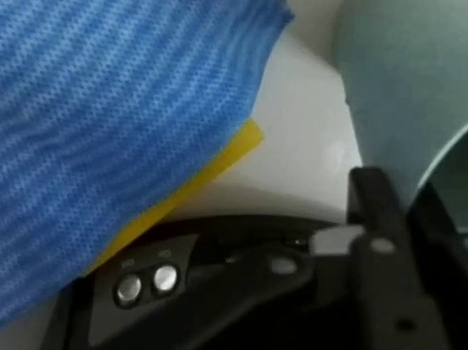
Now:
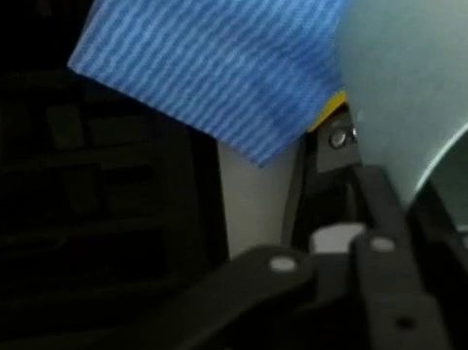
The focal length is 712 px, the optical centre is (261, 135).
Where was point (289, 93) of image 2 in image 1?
[53, 215]
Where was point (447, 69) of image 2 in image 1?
moved
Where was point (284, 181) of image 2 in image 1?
[32, 342]
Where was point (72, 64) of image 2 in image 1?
out of view
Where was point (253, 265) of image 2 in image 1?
on the gripper
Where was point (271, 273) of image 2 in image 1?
on the gripper
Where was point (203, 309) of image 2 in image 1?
on the gripper
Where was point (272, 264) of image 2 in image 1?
on the gripper
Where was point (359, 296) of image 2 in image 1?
on the gripper
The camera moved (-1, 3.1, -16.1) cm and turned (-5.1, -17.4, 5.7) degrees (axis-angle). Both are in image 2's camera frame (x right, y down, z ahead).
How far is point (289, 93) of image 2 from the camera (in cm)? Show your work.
Same point in image 1: (53, 215)
Lens distortion: small
With the camera's turn undone = (53, 215) rotated by (5.1, 17.4, -5.7) degrees = (281, 158)
Parallax in y = 158 - 93 = 65 px
Pixels from centre = 158 - 135 = 23 px
Depth = (focal length * move down - pixels from centre * move ahead) / parallax = (712 * 3.1 - 23 * (-16.1)) / 65 = (2207.2 - (-370.3)) / 65 = 2577.5 / 65 = 39.7 cm
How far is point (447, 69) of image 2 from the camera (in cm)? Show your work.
Same point in image 1: it moved, so can't triangulate
Depth by eye ≈ 16.3 cm
